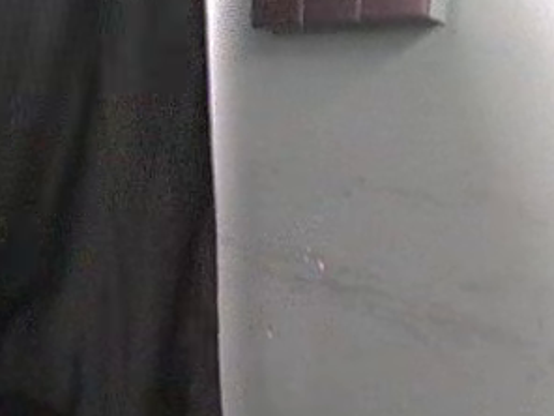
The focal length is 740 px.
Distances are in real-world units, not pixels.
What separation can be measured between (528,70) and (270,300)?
466mm

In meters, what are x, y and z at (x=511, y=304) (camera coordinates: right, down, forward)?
(0.254, 0.104, 0.774)

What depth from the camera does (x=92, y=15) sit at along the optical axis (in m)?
0.988

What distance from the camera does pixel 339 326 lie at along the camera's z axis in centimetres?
94.6

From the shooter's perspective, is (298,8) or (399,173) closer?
(399,173)

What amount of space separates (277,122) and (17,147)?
327 mm

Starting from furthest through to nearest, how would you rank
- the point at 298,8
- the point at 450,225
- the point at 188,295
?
the point at 188,295, the point at 298,8, the point at 450,225

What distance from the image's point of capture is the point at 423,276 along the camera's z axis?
2.797 feet

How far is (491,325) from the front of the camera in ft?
2.599

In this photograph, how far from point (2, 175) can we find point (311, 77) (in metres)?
0.399

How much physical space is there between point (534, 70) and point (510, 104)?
0.135ft

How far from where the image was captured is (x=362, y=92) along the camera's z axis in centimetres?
90.9

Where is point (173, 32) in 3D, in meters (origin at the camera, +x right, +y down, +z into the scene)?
(-0.133, -0.225, 1.011)

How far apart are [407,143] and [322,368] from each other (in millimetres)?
318

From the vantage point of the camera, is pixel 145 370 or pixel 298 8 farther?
pixel 145 370

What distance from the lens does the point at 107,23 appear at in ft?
3.286

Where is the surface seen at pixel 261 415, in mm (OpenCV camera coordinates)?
(-23, 304, 1059)

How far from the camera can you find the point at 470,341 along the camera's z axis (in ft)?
2.657

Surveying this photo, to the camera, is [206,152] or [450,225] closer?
[450,225]

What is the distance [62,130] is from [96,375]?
0.338 meters

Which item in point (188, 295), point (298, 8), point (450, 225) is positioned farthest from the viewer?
point (188, 295)

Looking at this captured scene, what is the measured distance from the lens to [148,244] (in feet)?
3.366

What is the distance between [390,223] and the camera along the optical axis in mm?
884
